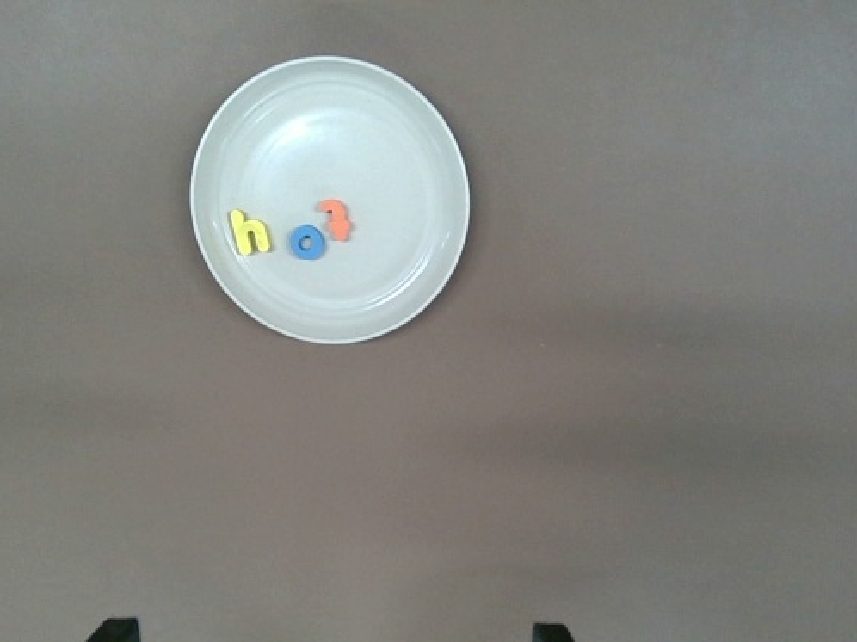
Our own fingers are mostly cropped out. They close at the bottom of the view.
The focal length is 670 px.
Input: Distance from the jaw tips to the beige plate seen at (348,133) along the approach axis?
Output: 338 mm ahead.
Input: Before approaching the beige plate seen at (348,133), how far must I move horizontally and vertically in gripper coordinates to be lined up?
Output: It's 13 mm left and 210 mm up in the gripper's frame.
